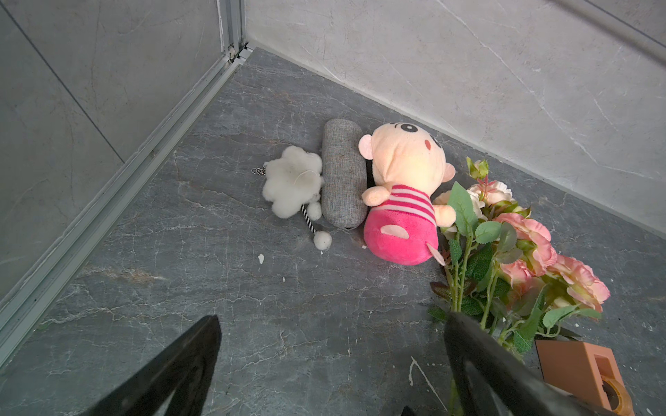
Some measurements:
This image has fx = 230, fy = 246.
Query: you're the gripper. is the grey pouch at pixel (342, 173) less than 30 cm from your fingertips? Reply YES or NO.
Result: YES
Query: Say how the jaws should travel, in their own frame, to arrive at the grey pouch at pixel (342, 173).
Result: 1.4 cm right, 2.1 cm down and 22.4 cm forward
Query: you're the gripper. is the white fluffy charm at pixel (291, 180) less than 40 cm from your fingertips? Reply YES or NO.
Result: YES
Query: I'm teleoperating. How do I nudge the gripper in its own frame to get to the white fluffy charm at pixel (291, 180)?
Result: 4.9 cm left, 2.1 cm down and 20.0 cm forward
